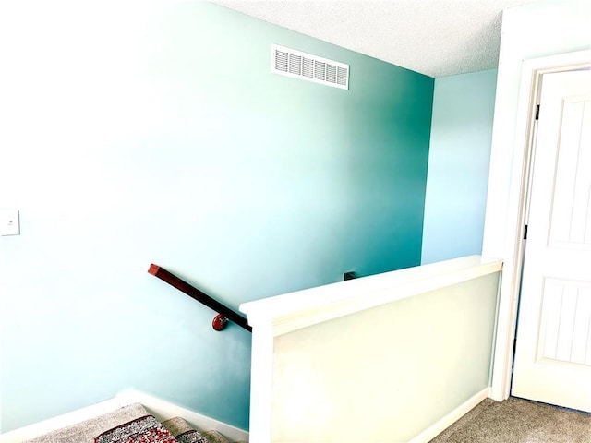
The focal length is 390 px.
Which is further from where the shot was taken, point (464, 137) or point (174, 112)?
point (464, 137)

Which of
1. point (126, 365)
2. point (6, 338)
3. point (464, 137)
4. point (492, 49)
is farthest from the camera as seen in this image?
point (464, 137)

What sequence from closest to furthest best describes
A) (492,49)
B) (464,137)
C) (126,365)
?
1. (126,365)
2. (492,49)
3. (464,137)

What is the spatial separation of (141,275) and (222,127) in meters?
0.99

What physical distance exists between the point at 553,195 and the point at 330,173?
148cm

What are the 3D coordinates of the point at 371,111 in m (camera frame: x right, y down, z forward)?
(0.65, -0.94, 3.34)

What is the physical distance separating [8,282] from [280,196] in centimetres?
161

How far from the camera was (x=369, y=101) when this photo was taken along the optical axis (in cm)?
331

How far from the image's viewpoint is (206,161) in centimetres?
237

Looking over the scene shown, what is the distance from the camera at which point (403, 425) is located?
1851 mm

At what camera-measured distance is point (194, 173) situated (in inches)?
91.7

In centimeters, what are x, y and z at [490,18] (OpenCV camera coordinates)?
(119, -123, 239)

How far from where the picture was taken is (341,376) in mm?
1533

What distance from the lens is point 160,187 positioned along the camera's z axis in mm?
2205

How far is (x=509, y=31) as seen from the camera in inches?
90.0

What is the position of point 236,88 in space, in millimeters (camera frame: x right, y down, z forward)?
(-367, -836, 2467)

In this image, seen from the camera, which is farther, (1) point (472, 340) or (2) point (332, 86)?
(2) point (332, 86)

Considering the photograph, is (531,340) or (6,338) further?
(531,340)

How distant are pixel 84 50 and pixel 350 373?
1.92 metres

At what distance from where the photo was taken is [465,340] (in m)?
2.20

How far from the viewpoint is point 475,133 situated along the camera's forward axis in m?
3.62

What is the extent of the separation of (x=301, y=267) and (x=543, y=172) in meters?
1.67

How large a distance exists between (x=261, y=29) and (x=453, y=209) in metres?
2.42
